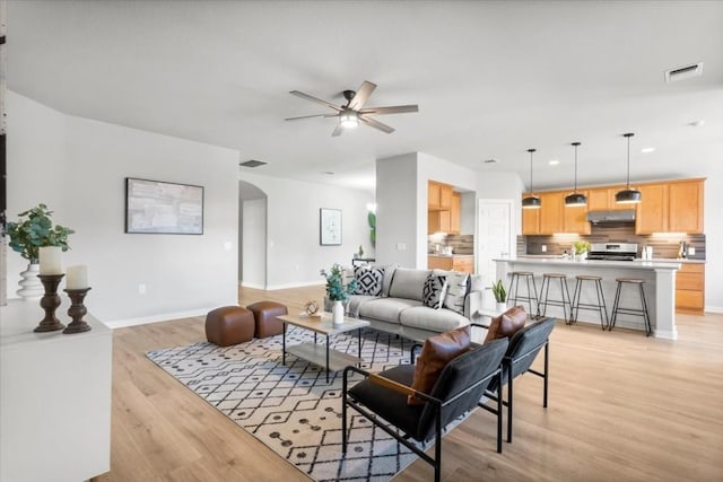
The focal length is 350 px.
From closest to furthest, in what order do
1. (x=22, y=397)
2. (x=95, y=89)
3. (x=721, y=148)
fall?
1. (x=22, y=397)
2. (x=95, y=89)
3. (x=721, y=148)

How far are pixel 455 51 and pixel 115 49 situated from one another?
2711 millimetres

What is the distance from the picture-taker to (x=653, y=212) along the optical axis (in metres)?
6.85

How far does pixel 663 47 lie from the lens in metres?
2.72

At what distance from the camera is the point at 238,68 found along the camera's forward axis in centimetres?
310

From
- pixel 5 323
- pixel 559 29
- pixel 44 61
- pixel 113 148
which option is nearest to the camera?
pixel 5 323

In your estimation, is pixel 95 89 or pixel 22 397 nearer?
pixel 22 397

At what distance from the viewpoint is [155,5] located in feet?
7.52

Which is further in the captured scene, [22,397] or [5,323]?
[5,323]

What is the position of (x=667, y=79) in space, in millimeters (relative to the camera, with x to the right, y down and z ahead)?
(2815, -1488, 3242)

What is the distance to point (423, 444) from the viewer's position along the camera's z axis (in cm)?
215

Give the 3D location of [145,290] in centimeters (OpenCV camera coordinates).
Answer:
(-311, 71, 506)

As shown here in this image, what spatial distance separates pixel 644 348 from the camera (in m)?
4.12

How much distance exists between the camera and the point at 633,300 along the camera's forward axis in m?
4.98

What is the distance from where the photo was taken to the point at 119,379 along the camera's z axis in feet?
10.1

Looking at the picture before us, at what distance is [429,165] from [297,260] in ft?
14.1

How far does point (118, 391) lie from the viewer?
2.87m

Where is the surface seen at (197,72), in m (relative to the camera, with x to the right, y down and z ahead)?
(-1.49, -1.53, 3.20)

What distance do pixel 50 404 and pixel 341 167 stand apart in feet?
20.5

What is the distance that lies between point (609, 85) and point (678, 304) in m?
5.11

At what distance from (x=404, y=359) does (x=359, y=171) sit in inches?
195

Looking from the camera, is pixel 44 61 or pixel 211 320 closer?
pixel 44 61

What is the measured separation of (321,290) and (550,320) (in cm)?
627
